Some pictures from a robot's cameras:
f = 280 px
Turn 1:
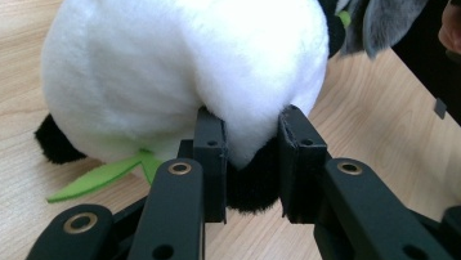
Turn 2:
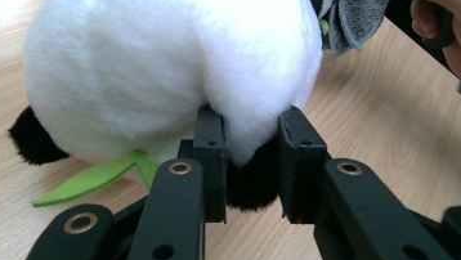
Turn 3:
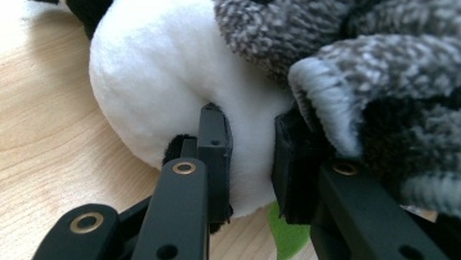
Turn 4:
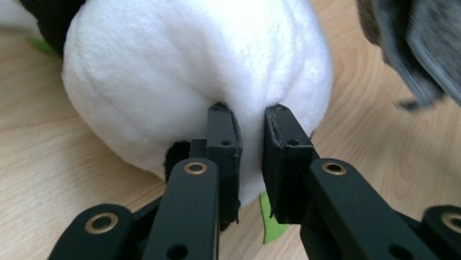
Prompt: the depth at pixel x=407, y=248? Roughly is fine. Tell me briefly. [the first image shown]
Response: Depth: 0.05 metres.

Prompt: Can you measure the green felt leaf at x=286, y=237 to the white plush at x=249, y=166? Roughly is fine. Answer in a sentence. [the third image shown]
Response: I'd say 0.09 metres.

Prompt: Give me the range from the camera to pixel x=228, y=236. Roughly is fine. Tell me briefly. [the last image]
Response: 0.18 metres or so.

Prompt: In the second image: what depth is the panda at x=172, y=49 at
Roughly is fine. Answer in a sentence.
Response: It's roughly 0.10 metres from the lens.

